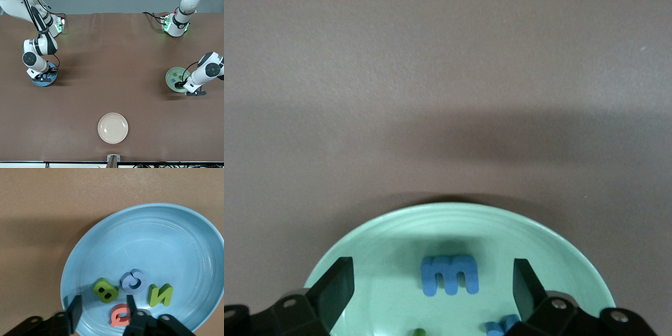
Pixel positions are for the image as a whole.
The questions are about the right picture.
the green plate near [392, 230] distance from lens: 17.1 cm
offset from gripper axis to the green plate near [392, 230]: Left: 2.6 cm / up: 2.4 cm
